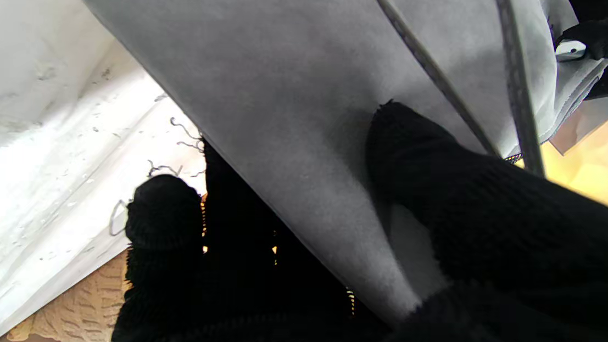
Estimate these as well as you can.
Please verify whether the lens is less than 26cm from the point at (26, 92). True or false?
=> true
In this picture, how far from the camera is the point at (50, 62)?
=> 11.5cm
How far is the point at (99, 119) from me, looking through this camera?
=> 16.4cm
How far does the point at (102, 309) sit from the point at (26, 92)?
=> 46.5cm
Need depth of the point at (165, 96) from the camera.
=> 18.6cm
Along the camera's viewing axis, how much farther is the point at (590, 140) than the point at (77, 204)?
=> 44.2cm
